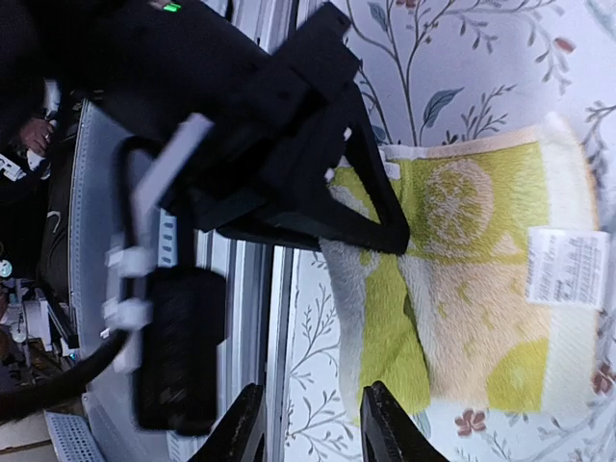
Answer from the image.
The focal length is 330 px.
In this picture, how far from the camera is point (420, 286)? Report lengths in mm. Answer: The depth is 154 mm.
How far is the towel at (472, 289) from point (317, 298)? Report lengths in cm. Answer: 9.3 cm or so.
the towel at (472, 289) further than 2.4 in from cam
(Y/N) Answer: Y
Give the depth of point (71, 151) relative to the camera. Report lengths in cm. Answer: That's 69.8 cm.
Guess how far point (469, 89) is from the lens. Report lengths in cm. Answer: About 14.4 cm.
